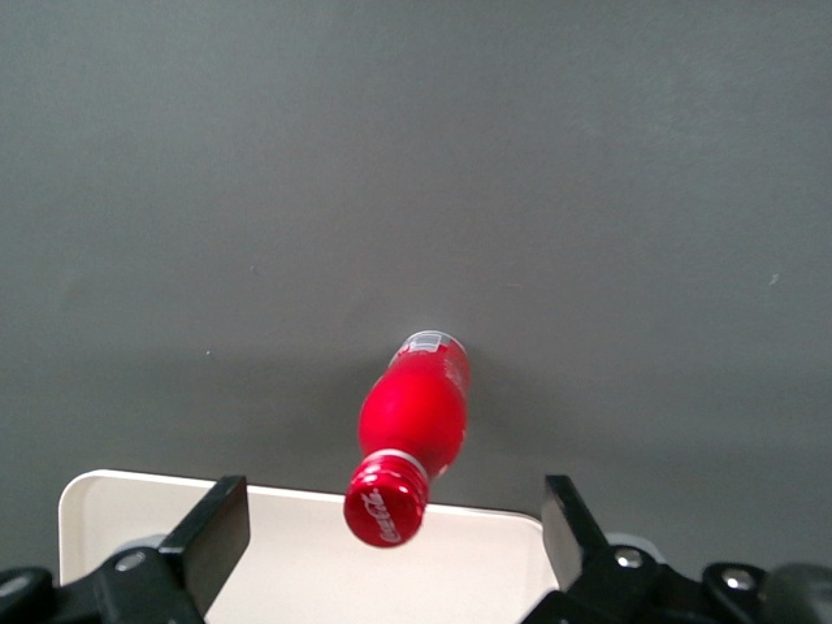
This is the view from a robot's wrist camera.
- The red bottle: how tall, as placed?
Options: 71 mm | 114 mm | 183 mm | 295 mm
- 183 mm
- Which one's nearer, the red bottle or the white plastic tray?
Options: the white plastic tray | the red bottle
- the red bottle
